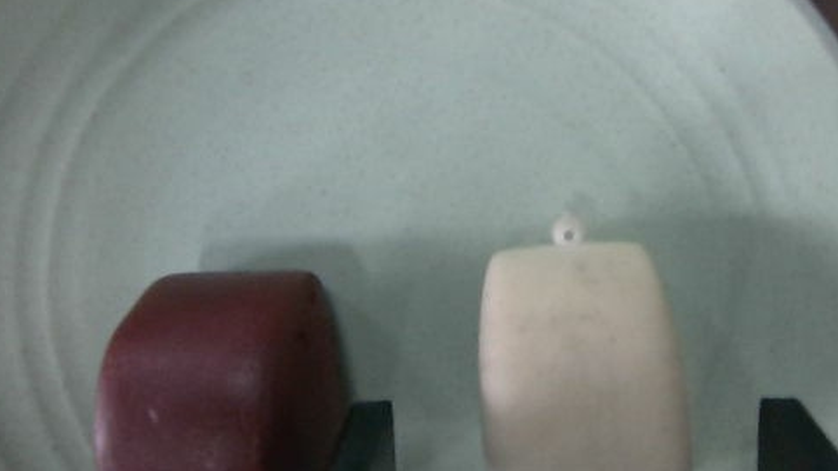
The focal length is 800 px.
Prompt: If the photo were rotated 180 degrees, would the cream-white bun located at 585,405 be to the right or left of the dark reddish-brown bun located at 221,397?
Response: left

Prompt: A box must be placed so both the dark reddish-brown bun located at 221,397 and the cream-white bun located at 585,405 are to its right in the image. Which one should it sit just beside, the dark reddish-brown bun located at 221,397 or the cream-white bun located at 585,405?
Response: the dark reddish-brown bun

